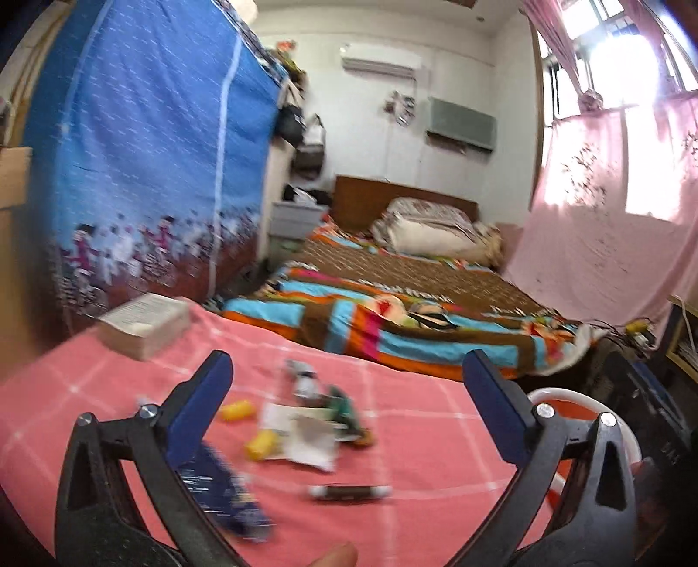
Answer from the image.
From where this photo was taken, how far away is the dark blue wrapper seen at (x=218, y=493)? About 0.12 metres
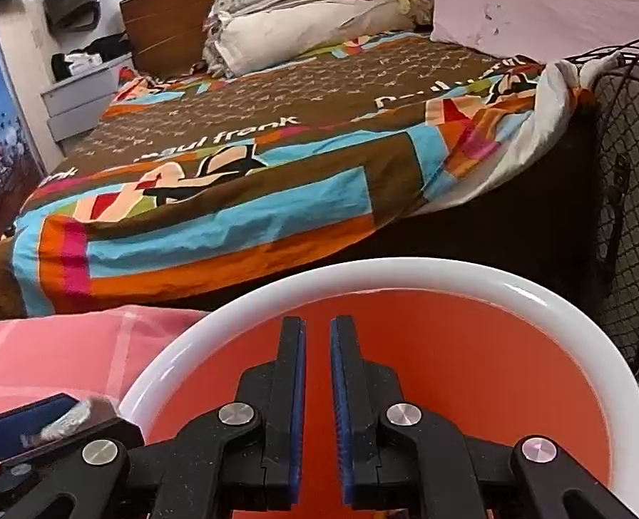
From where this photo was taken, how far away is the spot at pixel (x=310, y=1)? About 1.66 metres
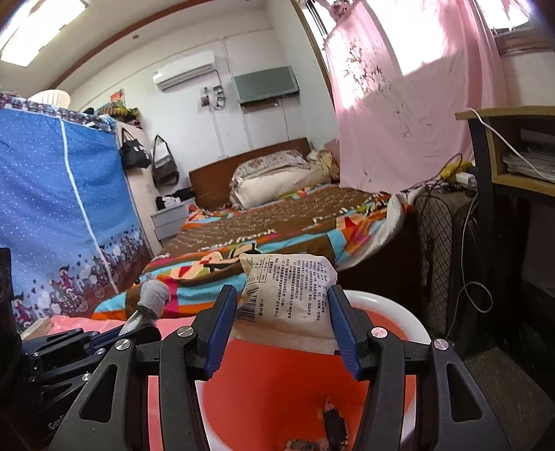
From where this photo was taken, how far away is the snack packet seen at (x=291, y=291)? About 0.11 metres
